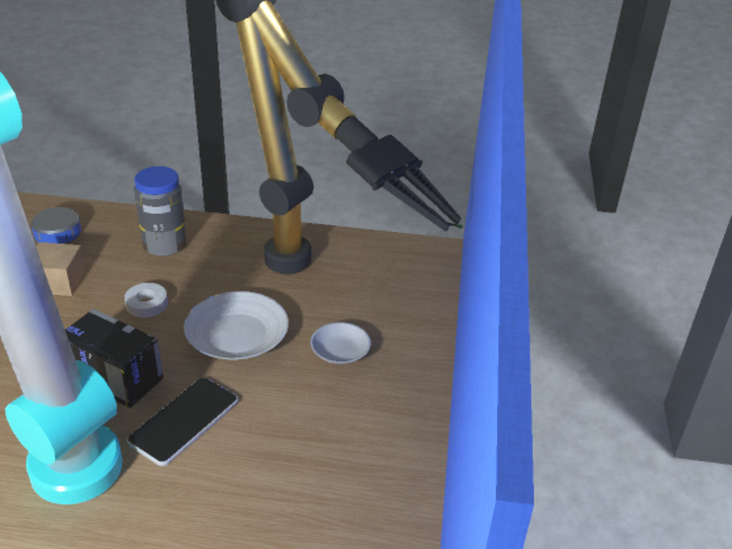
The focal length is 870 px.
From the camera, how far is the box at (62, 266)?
1.4 metres
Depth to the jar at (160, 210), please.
1.5 metres
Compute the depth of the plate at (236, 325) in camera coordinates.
1.4 metres
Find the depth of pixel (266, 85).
1.4 metres
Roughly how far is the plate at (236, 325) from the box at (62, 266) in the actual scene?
0.3 metres
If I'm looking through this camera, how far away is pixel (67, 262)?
1.4 metres
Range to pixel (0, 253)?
0.9 metres
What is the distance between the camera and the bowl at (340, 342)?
1.4 metres
